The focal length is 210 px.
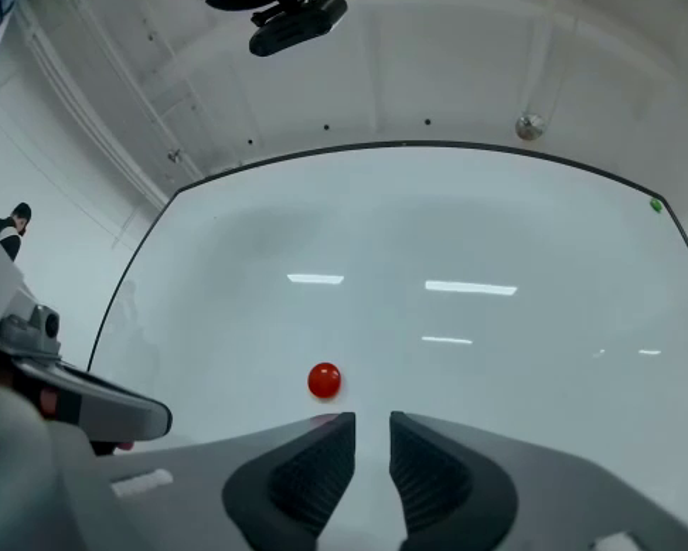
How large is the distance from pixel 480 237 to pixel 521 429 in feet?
0.60

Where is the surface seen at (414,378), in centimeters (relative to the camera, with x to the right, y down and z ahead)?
(5.3, 8.0, 14.7)

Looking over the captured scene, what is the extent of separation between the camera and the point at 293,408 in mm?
161

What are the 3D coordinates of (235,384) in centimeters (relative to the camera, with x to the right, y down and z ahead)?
(-11.0, 10.4, 18.7)

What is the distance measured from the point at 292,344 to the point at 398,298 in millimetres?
108

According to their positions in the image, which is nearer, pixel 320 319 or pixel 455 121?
pixel 320 319

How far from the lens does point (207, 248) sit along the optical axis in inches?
12.53

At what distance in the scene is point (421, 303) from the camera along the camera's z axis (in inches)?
7.02

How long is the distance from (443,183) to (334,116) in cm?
228.0

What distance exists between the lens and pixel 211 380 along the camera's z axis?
0.20m

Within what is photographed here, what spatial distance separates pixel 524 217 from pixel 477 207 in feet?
0.19

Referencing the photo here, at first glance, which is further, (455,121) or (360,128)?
(360,128)

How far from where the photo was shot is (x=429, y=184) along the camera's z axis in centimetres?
25.7

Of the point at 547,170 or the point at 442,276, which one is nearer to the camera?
the point at 442,276

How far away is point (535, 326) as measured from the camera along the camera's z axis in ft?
0.45

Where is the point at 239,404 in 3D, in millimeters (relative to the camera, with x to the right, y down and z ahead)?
(-103, 119, 175)

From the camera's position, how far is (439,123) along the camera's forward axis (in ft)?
5.62

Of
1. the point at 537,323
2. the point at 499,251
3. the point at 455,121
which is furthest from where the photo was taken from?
the point at 455,121

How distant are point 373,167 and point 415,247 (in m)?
0.17

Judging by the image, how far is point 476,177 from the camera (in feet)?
0.81

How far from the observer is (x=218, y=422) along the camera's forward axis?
0.17m

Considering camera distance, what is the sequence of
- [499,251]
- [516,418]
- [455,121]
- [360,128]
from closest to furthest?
[516,418] < [499,251] < [455,121] < [360,128]

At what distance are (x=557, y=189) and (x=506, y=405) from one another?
11.65 inches
